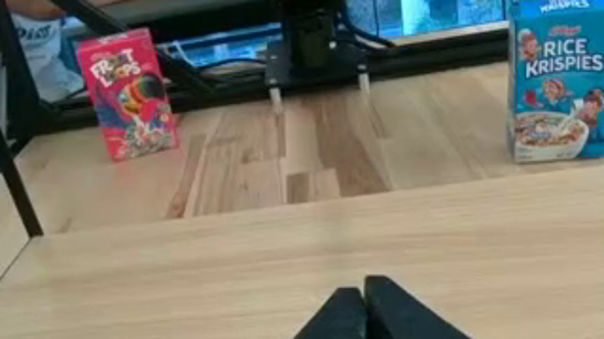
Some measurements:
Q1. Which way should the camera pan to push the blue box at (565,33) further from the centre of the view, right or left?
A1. left

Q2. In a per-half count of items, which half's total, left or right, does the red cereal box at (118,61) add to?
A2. left

